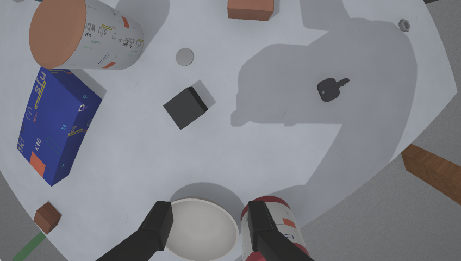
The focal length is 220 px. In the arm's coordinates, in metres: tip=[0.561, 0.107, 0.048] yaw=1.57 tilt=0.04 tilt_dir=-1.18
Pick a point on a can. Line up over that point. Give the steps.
Can: at (83, 36)
Spot straight below the gripper: (220, 144)
Gap right in the picture ≈ -0.089 m
Gap up in the picture ≈ 0.113 m
Picture right, in the arm's axes = (cos(yaw), sin(yaw)) = (cos(1.57), sin(1.57)) = (0.001, 1.000)
Picture up, in the arm's axes = (-sin(yaw), cos(yaw)) = (-1.000, 0.001)
Move = gap right * picture right + gap up * picture up = -0.089 * (0.001, 1.000) + 0.113 * (-1.000, 0.001) = (-0.113, -0.089) m
Target = tip + move = (0.561, 0.107) + (-0.113, -0.089) = (0.448, 0.018) m
Distance to move = sqrt((-0.113)^2 + (-0.089)^2) = 0.144 m
Lined up before moving (within 0.02 m)? 0.144 >= 0.02, so no
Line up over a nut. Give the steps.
Nut: at (406, 24)
Spot straight below the gripper: (220, 144)
Gap right in the picture ≈ 0.261 m
Gap up in the picture ≈ 0.165 m
Picture right, in the arm's axes = (cos(yaw), sin(yaw)) = (cos(1.57), sin(1.57)) = (0.001, 1.000)
Picture up, in the arm's axes = (-sin(yaw), cos(yaw)) = (-1.000, 0.001)
Move = gap right * picture right + gap up * picture up = 0.261 * (0.001, 1.000) + 0.165 * (-1.000, 0.001) = (-0.165, 0.261) m
Target = tip + move = (0.561, 0.107) + (-0.165, 0.261) = (0.396, 0.368) m
Distance to move = sqrt((-0.165)^2 + 0.261^2) = 0.309 m
Lined up before moving (within 0.02 m)? 0.309 >= 0.02, so no
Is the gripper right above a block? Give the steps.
Block: at (185, 107)
Spot straight below the gripper: (220, 144)
Gap right in the picture ≈ -0.032 m
Gap up in the picture ≈ 0.048 m
Picture right, in the arm's axes = (cos(yaw), sin(yaw)) = (cos(1.57), sin(1.57)) = (0.001, 1.000)
Picture up, in the arm's axes = (-sin(yaw), cos(yaw)) = (-1.000, 0.001)
Move = gap right * picture right + gap up * picture up = -0.032 * (0.001, 1.000) + 0.048 * (-1.000, 0.001) = (-0.048, -0.032) m
Target = tip + move = (0.561, 0.107) + (-0.048, -0.032) = (0.513, 0.075) m
Distance to move = sqrt((-0.048)^2 + (-0.032)^2) = 0.058 m
Lined up (within 0.02 m)? 0.058 >= 0.02, so no
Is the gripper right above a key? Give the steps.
Key: at (330, 88)
Spot straight below the gripper: (220, 144)
Gap right in the picture ≈ 0.131 m
Gap up in the picture ≈ 0.066 m
Picture right, in the arm's axes = (cos(yaw), sin(yaw)) = (cos(1.57), sin(1.57)) = (0.001, 1.000)
Picture up, in the arm's axes = (-sin(yaw), cos(yaw)) = (-1.000, 0.001)
Move = gap right * picture right + gap up * picture up = 0.131 * (0.001, 1.000) + 0.066 * (-1.000, 0.001) = (-0.066, 0.131) m
Target = tip + move = (0.561, 0.107) + (-0.066, 0.131) = (0.495, 0.238) m
Distance to move = sqrt((-0.066)^2 + 0.131^2) = 0.147 m
Lined up (within 0.02 m)? 0.147 >= 0.02, so no
